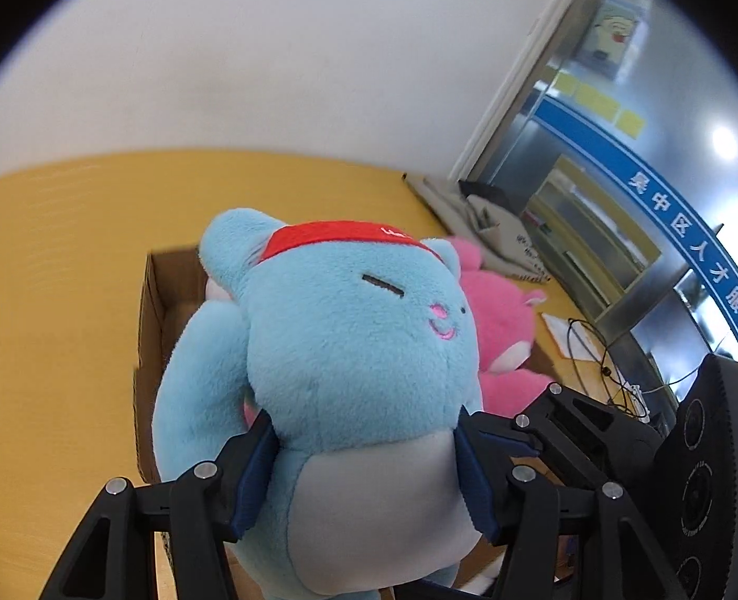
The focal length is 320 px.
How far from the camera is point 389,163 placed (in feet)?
2.749

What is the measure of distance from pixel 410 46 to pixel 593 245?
68.5 cm

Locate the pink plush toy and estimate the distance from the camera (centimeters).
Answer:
[504,326], 32.3 centimeters

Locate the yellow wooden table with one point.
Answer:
(38, 284)

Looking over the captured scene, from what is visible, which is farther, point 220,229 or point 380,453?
point 220,229

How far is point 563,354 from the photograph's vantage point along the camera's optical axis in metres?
0.537

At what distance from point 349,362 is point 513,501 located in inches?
2.34

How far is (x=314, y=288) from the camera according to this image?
0.098 metres

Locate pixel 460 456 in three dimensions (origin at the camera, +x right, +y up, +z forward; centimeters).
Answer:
(2.9, -4.9, 9.1)

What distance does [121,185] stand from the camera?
0.405 m

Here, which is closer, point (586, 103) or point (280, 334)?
point (280, 334)

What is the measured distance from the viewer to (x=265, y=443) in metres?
0.084

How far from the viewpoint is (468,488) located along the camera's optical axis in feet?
0.273

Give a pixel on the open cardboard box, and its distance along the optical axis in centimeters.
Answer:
(153, 295), 24.4 centimeters

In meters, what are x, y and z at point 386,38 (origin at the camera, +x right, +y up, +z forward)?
(0.042, 0.581, 0.541)

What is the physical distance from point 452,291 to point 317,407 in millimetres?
61

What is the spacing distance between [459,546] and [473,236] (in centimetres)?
63.1

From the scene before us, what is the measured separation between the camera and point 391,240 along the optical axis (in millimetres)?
116

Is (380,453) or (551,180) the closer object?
(380,453)

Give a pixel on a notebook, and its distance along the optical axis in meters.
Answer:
(564, 336), 0.583 meters

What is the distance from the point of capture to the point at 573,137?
71.0cm

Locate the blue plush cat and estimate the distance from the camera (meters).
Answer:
[342, 346], 0.089 meters
